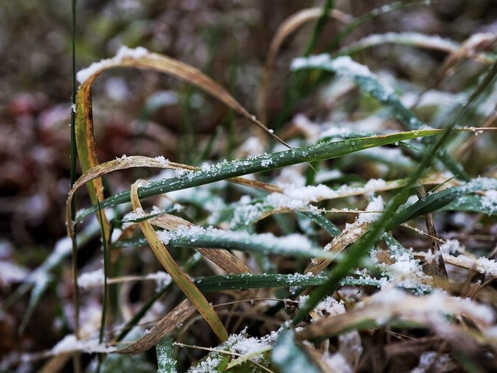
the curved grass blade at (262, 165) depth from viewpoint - 8 in.
